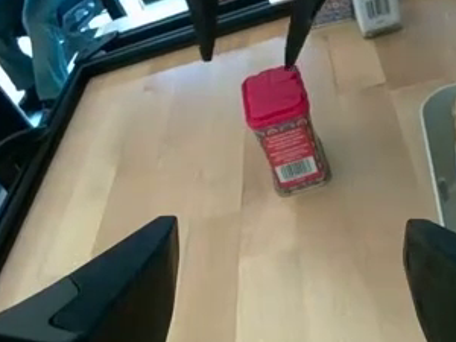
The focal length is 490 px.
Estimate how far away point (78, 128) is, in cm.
60.3
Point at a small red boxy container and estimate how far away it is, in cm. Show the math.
Location: (275, 95)
Edge pixels: (265, 70), (301, 189)
Size in the image = sqrt((301 - 265)^2 + (189 - 70)^2) = 124 px
True size ≈ 9.8 cm
Distance from the camera = focal length * true size / size in the image = 490 * 9.8 / 124 = 38.7 cm
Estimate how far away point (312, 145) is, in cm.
37.1
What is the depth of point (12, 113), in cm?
138.7
